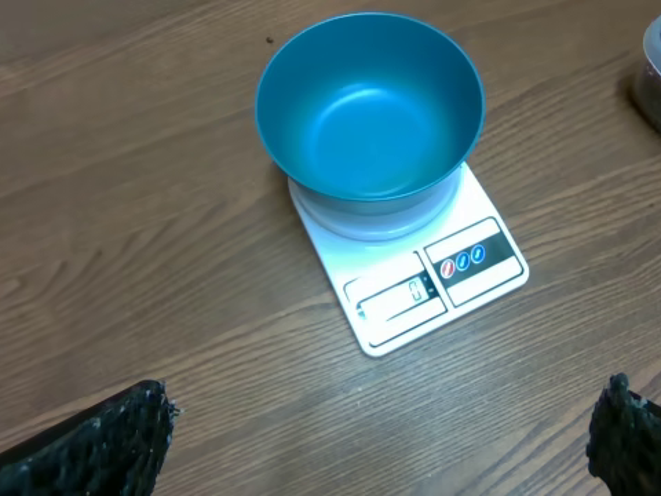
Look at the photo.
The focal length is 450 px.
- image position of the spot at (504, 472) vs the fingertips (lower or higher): lower
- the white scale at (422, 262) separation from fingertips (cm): 27
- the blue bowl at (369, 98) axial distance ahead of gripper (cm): 34
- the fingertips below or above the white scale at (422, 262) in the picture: below
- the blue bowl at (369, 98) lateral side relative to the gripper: left
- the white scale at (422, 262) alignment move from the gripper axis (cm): right by 3, then down by 10
